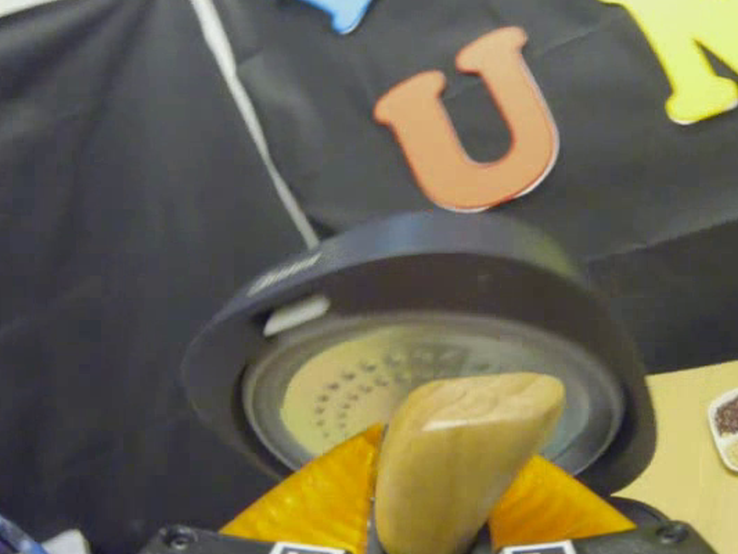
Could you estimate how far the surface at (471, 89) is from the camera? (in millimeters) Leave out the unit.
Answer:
675
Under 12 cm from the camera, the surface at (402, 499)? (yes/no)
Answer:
Yes
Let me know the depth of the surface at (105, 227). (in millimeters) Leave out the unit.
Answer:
923
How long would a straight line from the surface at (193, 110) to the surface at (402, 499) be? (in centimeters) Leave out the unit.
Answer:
101.6
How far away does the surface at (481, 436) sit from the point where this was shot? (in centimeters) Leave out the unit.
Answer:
7.1
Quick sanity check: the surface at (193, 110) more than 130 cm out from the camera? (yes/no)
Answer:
No
